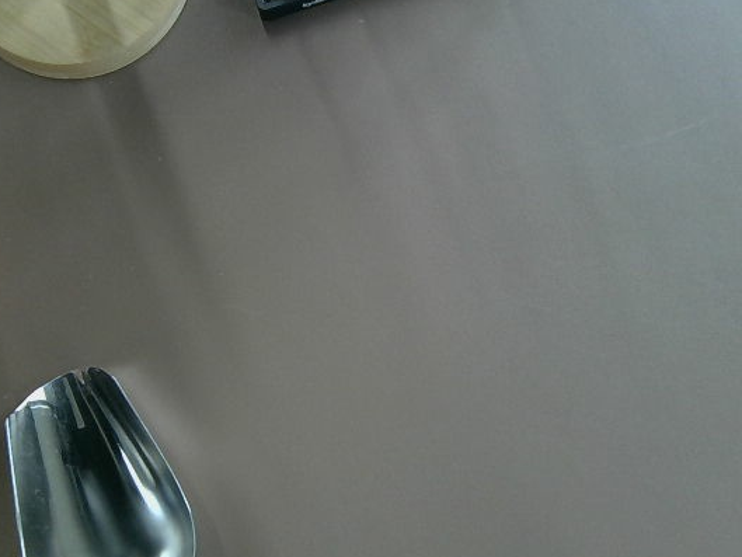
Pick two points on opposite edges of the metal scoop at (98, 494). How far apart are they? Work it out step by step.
Real size ≈ 9.3 cm
Endpoints: (16, 508), (178, 481)
Apparent size = sqrt((178 - 16)^2 + (508 - 481)^2) = 164 px
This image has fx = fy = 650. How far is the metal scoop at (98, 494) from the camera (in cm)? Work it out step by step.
Depth = focal length * real size / apparent size = 650 * 9.3 / 164 = 36.9 cm
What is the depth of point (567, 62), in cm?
39.2
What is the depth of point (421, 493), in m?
0.39
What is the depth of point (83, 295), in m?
0.39
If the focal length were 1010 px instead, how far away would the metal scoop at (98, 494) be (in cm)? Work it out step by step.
Depth = focal length * real size / apparent size = 1010 * 9.3 / 164 = 57.3 cm
